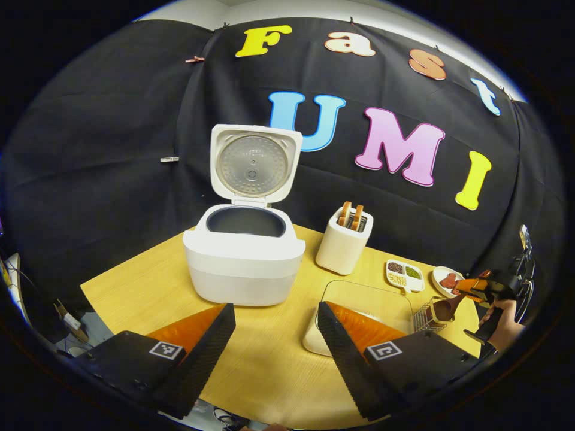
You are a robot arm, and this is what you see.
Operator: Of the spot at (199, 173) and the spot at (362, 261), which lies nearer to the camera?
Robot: the spot at (362, 261)
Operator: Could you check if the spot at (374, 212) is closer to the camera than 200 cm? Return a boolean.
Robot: true
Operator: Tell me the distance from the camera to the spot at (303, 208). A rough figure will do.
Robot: 83 cm
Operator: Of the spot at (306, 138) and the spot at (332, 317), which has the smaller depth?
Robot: the spot at (332, 317)
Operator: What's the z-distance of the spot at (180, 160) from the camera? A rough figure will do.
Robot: 87 cm
